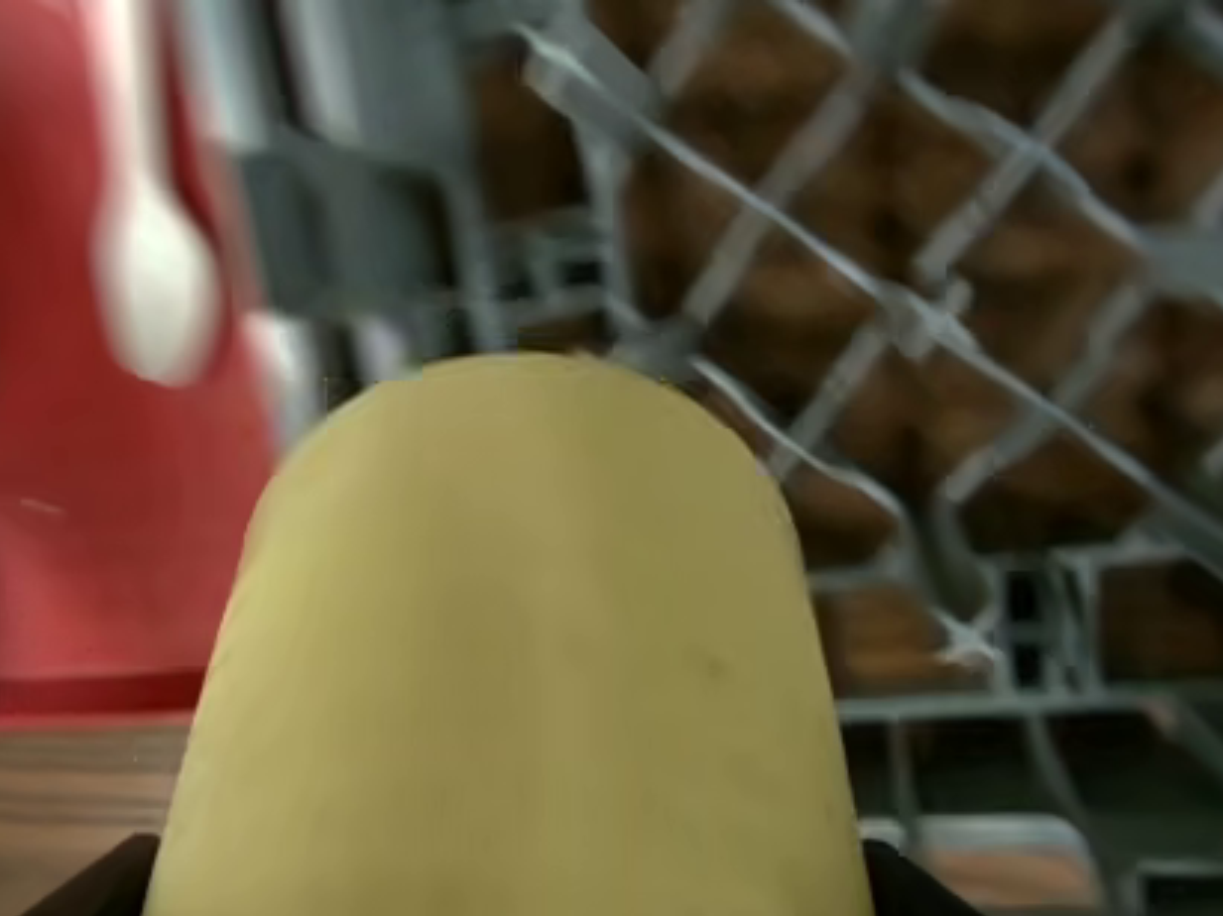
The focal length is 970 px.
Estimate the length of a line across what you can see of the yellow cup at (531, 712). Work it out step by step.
Actual size ≈ 5.7 cm
Edges: (197, 712), (831, 712)
Apparent size = 831 − 197 = 634 px
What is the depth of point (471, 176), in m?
0.246
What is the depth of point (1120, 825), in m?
0.191
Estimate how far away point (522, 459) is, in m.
0.088
